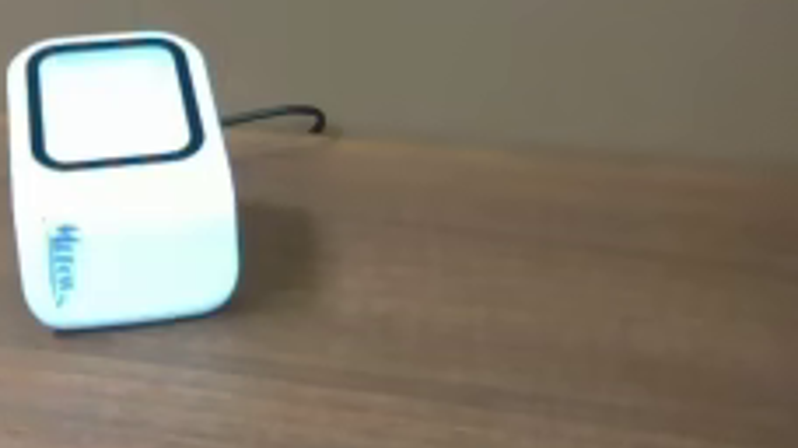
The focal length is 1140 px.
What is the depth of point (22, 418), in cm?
41.7
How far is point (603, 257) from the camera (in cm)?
51.5
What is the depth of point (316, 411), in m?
0.42
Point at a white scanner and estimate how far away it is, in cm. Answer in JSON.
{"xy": [127, 229], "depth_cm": 45.6}
